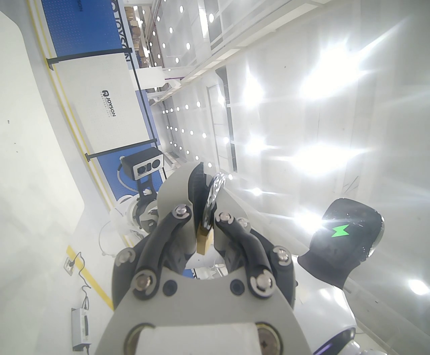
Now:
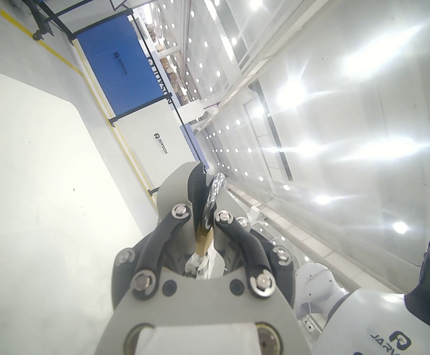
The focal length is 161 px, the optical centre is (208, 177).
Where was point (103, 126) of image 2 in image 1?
[40, 65]
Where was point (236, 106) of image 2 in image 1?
[199, 87]
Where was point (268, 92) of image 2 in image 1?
[232, 83]
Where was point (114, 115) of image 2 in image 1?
[55, 55]
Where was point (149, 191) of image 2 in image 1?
[87, 156]
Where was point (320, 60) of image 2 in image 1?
[282, 67]
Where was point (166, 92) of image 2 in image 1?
[126, 46]
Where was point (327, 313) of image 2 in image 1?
hidden
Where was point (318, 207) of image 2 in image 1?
[252, 197]
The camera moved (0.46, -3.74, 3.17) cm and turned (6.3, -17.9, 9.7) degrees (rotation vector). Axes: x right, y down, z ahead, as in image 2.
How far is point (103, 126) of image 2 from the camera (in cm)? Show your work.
Same point in image 1: (40, 65)
Lens distortion: too large to triangulate
Depth ≈ 256.5 cm
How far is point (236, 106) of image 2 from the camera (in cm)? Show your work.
Same point in image 1: (199, 87)
Lens distortion: small
With the camera's turn undone = (199, 87) rotated by (-6.3, 17.9, -9.7) degrees = (236, 106)
Shift in x = 236 - 236 = 0 px, too small to triangulate
Depth ≈ 613.8 cm
